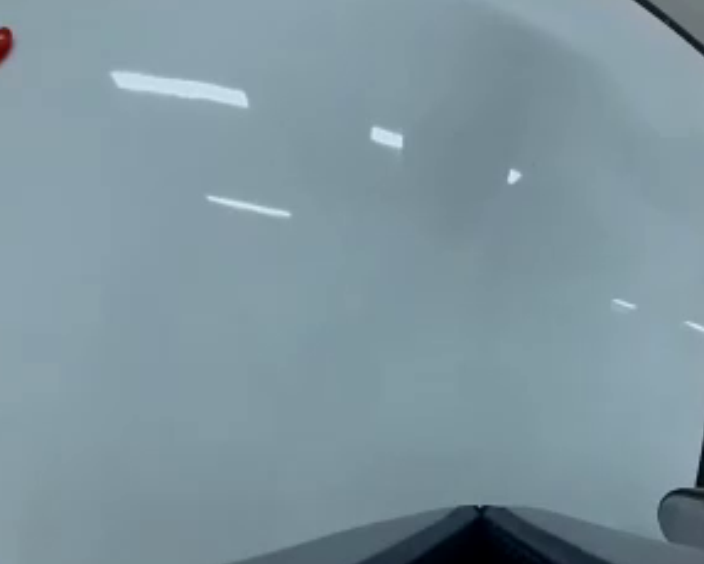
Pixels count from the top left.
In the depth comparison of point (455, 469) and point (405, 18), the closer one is point (455, 469).
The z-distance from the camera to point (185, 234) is nine inches.
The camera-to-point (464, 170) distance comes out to ten inches.
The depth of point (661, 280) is ten inches.
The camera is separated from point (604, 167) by ten inches.
